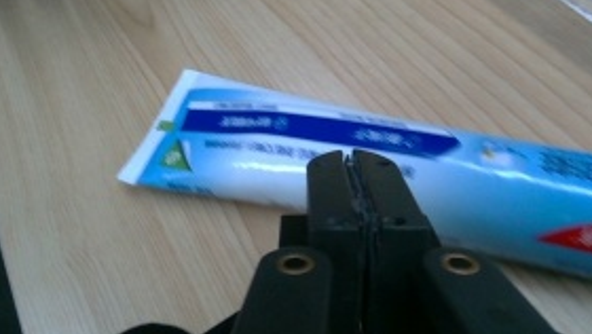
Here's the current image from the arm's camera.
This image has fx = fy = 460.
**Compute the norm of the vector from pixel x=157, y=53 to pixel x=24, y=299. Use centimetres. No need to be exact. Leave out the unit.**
12

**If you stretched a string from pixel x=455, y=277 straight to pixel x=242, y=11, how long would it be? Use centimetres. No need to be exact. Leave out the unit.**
20

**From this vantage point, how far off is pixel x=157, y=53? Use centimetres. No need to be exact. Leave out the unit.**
23

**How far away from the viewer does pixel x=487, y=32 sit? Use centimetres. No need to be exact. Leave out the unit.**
20

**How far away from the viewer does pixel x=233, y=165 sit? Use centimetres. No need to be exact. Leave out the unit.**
17

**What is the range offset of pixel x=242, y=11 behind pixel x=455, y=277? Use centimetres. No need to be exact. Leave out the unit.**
17

